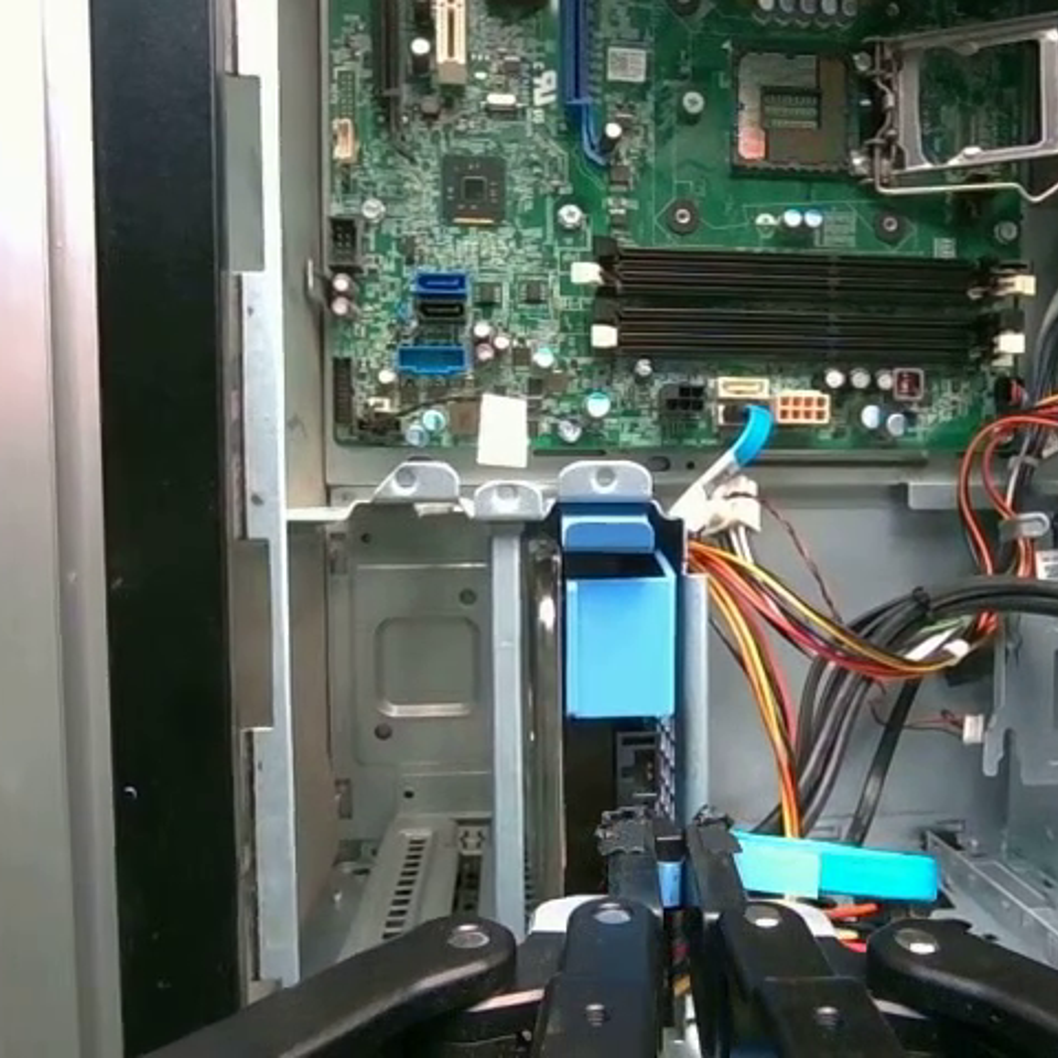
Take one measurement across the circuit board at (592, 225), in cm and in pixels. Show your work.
Physical span ≈ 24.3 cm
Endpoints: (329, 225), (1017, 225)
Span in pixels = 1017 - 329 = 688 px
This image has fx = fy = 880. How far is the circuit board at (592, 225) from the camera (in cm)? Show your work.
Depth = focal length * physical span / span in pixels = 880 * 24.3 / 688 = 31.1 cm
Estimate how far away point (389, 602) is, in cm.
31.4
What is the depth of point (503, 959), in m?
0.10
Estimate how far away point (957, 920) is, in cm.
27.4
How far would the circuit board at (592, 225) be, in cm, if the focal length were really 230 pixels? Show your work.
Depth = focal length * physical span / span in pixels = 230 * 24.3 / 688 = 8.1 cm
